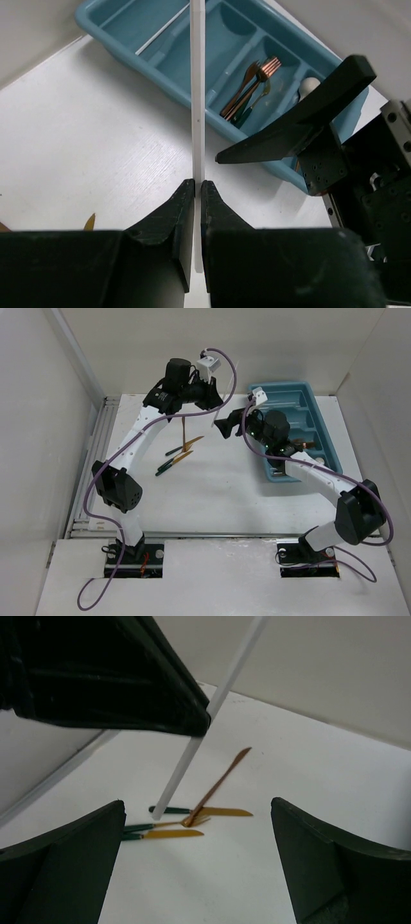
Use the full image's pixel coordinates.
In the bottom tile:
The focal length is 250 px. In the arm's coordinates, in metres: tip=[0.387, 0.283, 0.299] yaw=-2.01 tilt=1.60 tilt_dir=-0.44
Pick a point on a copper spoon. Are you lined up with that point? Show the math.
Copper spoon: at (222, 779)
Going straight down, the gripper lands at: (244, 914)
Offset right in the image ≈ -0.020 m
Offset up in the image ≈ 0.234 m
Image right, in the arm's axes = (cos(yaw), sin(yaw)) = (cos(-2.01), sin(-2.01)) = (-0.425, -0.905)
Image up, in the arm's axes = (-sin(yaw), cos(yaw)) = (0.905, -0.425)
Move = offset right × image right + offset up × image up = -0.020 × (-0.425, -0.905) + 0.234 × (0.905, -0.425) = (0.220, -0.081) m
Goal = tip + move = (0.387, 0.283) + (0.220, -0.081) = (0.607, 0.202) m
Length of the move = √(0.220² + (-0.081)²) = 0.234 m
Lined up (within 0.02 m)? 0.234 ≥ 0.02, so no
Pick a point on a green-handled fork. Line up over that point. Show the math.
Green-handled fork: at (174, 823)
Going straight down, the gripper lands at: (244, 914)
Offset right in the image ≈ -0.112 m
Offset up in the image ≈ 0.154 m
Image right, in the arm's axes = (cos(yaw), sin(yaw)) = (cos(-2.01), sin(-2.01)) = (-0.425, -0.905)
Image up, in the arm's axes = (-sin(yaw), cos(yaw)) = (0.905, -0.425)
Move = offset right × image right + offset up × image up = -0.112 × (-0.425, -0.905) + 0.154 × (0.905, -0.425) = (0.187, 0.036) m
Goal = tip + move = (0.387, 0.283) + (0.187, 0.036) = (0.574, 0.319) m
Length of the move = √(0.187² + 0.036²) = 0.190 m
Lined up before moving (within 0.02 m)? 0.190 ≥ 0.02, so no
